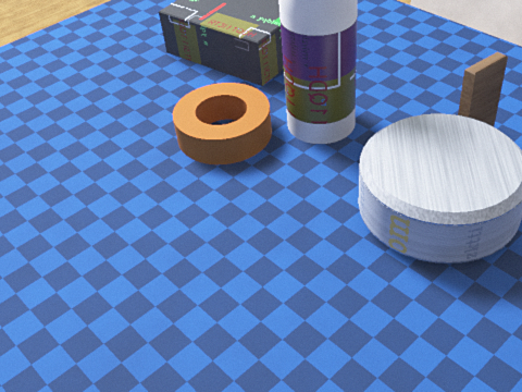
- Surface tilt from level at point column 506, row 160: 0°
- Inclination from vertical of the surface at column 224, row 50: 0°
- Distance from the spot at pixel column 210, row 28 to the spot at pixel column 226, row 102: 64 mm
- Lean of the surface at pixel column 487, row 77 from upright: 0°
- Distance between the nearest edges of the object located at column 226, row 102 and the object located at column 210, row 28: 27 mm
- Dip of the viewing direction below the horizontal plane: 43°
